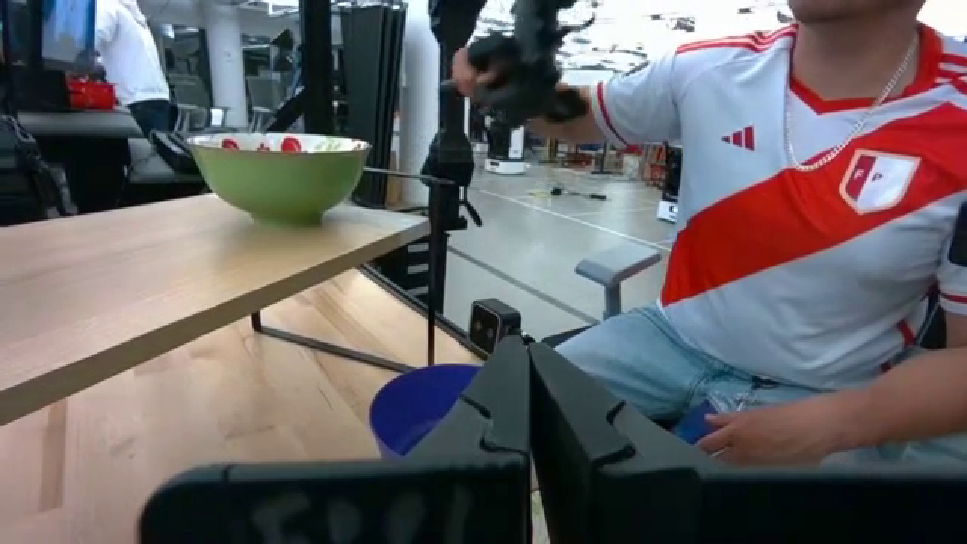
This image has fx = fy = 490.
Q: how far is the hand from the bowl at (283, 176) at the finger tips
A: approximately 0.280 m
